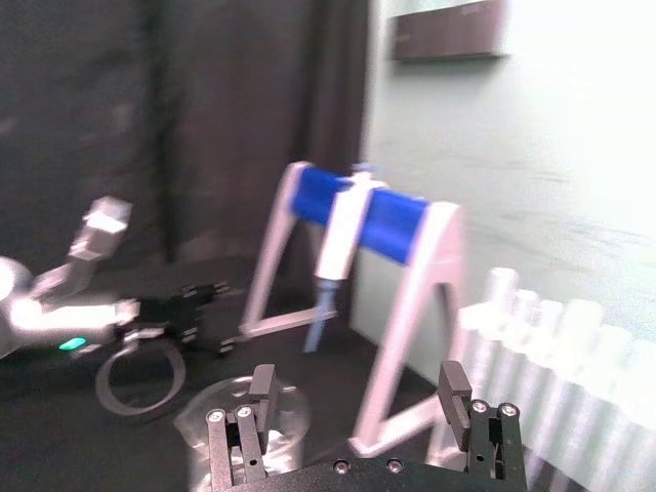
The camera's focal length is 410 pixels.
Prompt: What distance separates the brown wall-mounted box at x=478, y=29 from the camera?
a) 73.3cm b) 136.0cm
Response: a) 73.3cm

